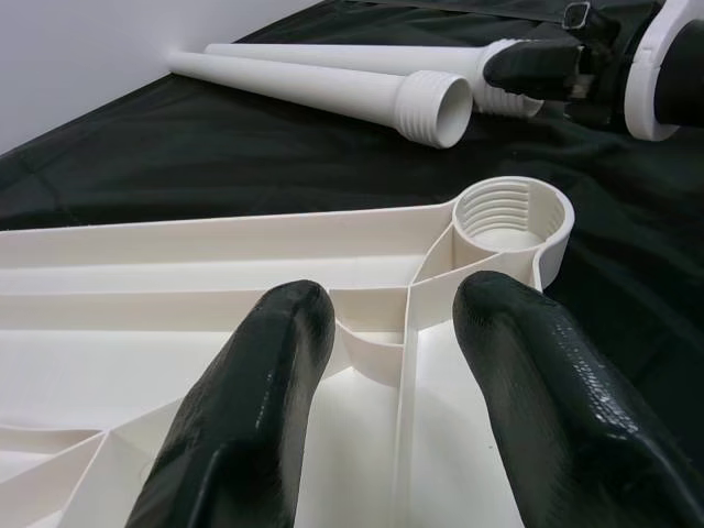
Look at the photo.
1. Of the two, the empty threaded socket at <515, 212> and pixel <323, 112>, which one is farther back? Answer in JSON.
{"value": "pixel <323, 112>"}
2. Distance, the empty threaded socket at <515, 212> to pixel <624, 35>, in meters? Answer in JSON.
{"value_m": 0.099}
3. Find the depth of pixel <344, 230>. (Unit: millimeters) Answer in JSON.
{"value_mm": 242}
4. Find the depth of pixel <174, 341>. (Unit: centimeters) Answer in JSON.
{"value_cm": 24.0}
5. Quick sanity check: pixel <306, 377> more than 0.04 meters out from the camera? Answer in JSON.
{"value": true}
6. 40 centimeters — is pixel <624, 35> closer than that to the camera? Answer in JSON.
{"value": true}
